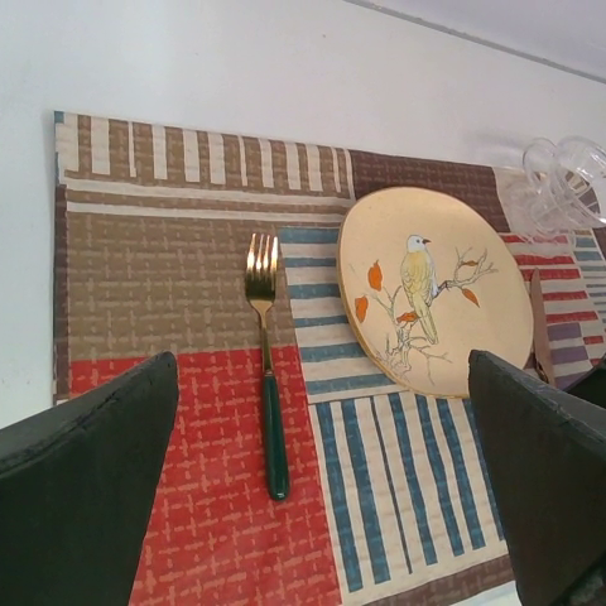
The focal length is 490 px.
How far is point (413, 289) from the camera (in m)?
0.433
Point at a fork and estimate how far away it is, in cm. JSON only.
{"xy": [263, 255], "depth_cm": 38.8}
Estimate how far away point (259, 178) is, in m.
0.419
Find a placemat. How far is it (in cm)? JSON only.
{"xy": [389, 520], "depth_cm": 35.2}
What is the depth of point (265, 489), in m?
0.326
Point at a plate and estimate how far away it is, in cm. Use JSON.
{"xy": [433, 291], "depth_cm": 44.1}
